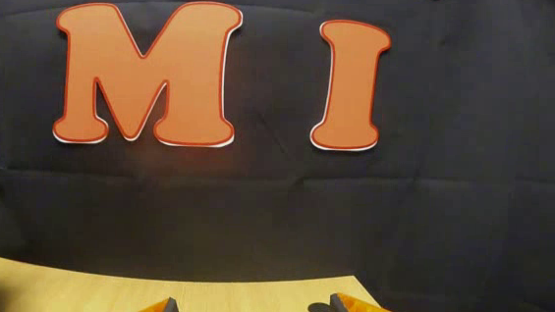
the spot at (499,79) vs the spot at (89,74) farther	the spot at (499,79)
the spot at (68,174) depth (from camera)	544 mm
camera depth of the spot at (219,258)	670 mm
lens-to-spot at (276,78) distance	577 mm
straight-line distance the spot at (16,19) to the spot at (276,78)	592 mm
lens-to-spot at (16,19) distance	434 mm
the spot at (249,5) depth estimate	535 mm
